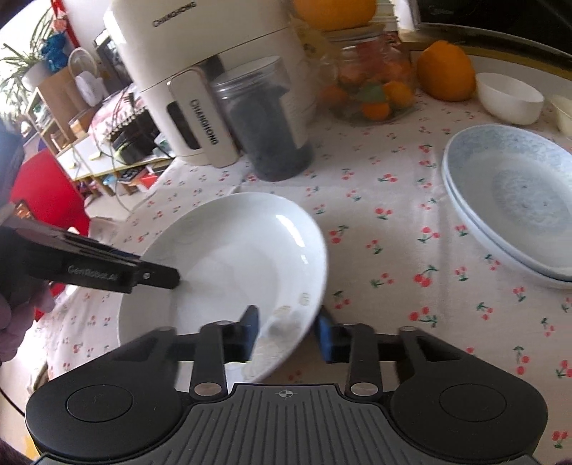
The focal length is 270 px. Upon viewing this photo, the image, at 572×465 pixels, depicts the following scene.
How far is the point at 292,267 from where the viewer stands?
0.185 m

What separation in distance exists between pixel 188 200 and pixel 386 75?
0.295 meters

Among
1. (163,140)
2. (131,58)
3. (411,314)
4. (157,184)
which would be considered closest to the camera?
(411,314)

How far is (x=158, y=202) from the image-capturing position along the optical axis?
334mm

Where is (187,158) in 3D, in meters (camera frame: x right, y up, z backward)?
(-0.143, 0.128, -0.350)

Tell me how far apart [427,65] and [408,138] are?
0.532ft

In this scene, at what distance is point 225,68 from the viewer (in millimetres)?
239

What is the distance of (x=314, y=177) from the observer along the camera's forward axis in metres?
0.261

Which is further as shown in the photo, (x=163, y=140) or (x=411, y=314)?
(x=163, y=140)

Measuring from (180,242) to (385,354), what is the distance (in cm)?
20.1

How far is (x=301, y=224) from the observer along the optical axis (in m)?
0.186

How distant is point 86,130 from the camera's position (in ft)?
2.707

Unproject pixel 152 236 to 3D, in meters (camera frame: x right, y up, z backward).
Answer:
(-0.158, 0.014, -0.287)

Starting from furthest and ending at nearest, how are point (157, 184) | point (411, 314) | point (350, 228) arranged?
point (157, 184) > point (350, 228) > point (411, 314)

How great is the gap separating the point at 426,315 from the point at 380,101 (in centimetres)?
25.2

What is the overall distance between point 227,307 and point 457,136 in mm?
238

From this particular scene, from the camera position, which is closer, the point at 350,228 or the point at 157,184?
the point at 350,228

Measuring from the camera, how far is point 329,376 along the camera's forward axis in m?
0.140

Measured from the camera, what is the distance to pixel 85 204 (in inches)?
53.59

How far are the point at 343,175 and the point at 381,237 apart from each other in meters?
0.088

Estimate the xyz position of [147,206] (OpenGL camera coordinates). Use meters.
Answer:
(-0.198, 0.059, -0.340)

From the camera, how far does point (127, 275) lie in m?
0.142

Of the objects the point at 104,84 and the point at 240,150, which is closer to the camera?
the point at 240,150
